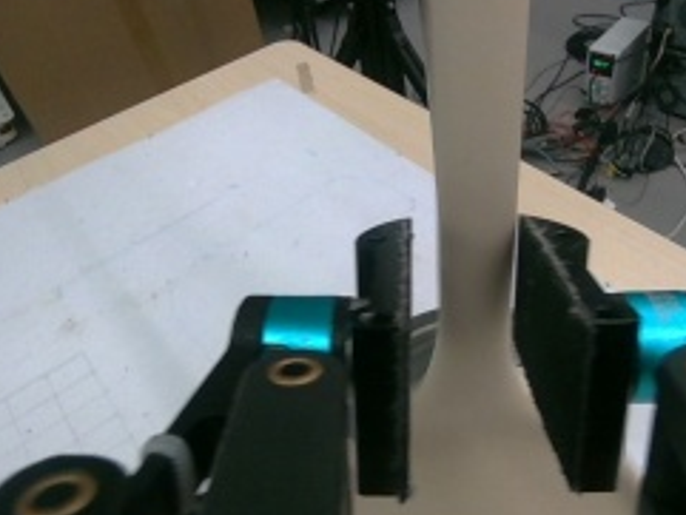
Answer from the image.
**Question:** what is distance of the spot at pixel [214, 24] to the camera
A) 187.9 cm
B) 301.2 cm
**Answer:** A)

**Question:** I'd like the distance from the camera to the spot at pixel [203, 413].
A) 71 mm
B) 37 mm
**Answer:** A)

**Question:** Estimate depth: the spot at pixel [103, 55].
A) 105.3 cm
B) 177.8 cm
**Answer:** B)

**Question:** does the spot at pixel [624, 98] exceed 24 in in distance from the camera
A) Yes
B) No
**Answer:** A)

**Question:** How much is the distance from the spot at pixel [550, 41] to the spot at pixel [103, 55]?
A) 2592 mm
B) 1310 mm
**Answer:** B)

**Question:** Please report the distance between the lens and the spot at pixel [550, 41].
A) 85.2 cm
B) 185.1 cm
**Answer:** B)

